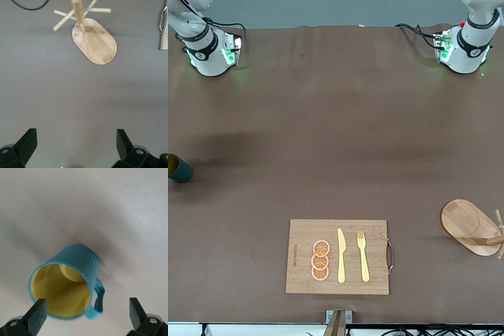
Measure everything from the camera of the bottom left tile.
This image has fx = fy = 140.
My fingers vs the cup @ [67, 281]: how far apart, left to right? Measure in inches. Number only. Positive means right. -1.6
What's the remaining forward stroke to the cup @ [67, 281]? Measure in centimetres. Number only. 8.5
